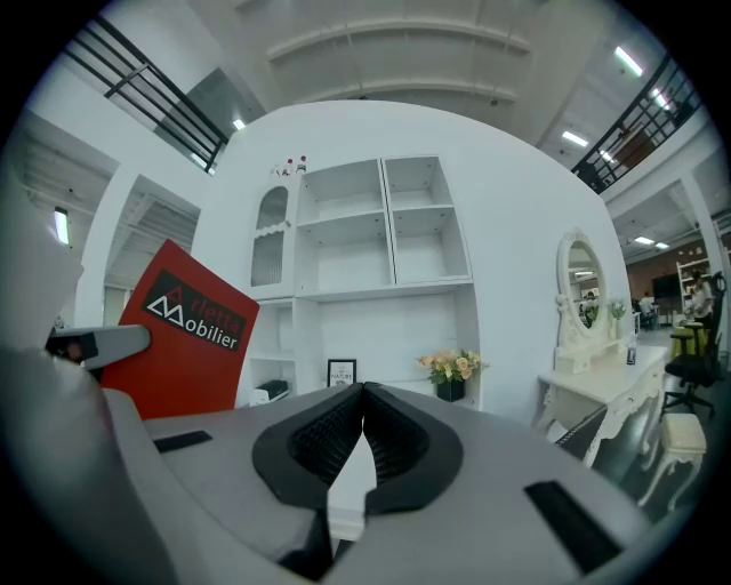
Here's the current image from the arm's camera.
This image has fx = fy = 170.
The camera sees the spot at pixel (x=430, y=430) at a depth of 2.2 inches.
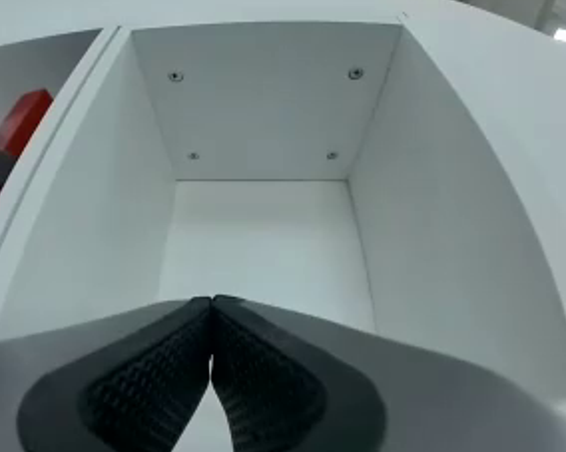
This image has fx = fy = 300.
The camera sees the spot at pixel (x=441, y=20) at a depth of 32.1 inches.
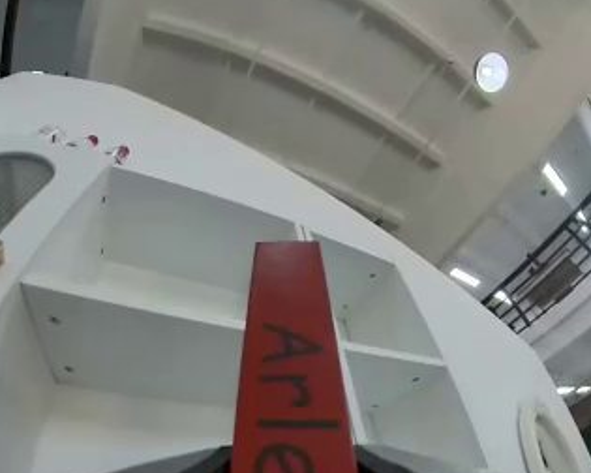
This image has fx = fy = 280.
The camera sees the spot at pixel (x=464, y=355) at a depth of 41.5 inches.
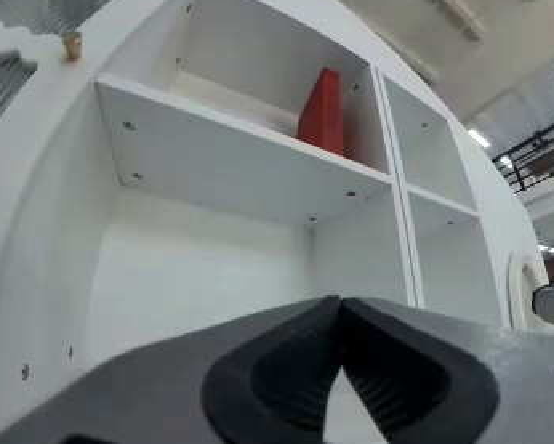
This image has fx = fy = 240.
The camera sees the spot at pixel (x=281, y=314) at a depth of 3.9 inches.
